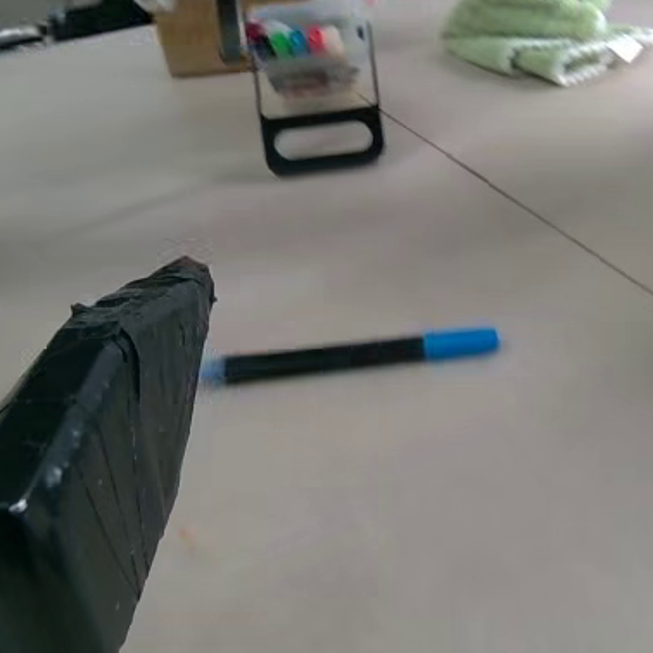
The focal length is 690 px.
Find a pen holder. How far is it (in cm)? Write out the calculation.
Location: (315, 73)
Opposite edges: (305, 1), (327, 167)
Size in pixels = sqrt((327 - 305)^2 + (167 - 1)^2) = 167 px
Actual size ≈ 10.3 cm
Depth = focal length * actual size / size in pixels = 690 * 10.3 / 167 = 42.6 cm
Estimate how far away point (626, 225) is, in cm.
37.0
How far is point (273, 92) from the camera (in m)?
0.44
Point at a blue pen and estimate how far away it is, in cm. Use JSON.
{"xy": [434, 346], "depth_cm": 29.1}
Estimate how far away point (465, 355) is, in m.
0.29
